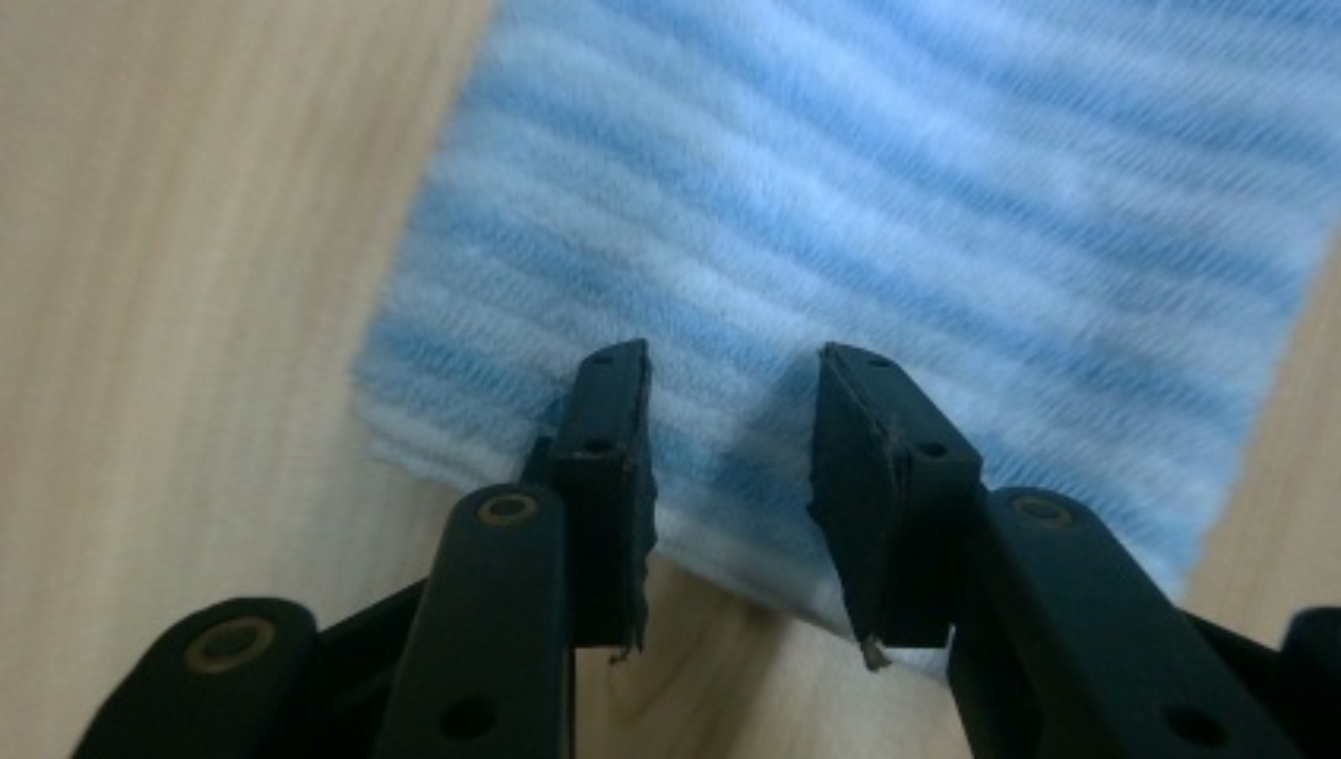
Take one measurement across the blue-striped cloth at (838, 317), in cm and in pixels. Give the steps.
Actual size ≈ 16.5 cm
Opposite edges: (374, 317), (1291, 317)
Apparent size = 1291 − 374 = 917 px
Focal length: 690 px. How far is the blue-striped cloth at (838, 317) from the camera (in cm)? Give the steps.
Depth = focal length × actual size ÷ apparent size = 690 × 16.5 ÷ 917 = 12.4 cm
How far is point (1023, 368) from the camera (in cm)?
11.5
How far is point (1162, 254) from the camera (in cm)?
12.9
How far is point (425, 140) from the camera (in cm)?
13.3
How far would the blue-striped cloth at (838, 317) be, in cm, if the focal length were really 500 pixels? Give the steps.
Depth = focal length × actual size ÷ apparent size = 500 × 16.5 ÷ 917 = 9.0 cm
